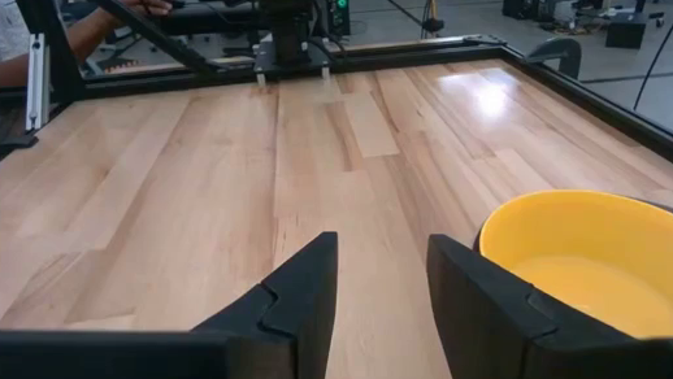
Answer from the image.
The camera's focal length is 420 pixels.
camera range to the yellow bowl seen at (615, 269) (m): 0.254
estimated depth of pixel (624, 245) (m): 0.250
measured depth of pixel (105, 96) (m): 0.714
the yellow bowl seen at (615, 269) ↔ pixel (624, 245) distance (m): 0.016
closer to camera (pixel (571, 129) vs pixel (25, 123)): pixel (571, 129)
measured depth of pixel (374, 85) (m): 0.666
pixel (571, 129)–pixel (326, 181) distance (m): 0.297
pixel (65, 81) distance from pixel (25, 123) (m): 0.093
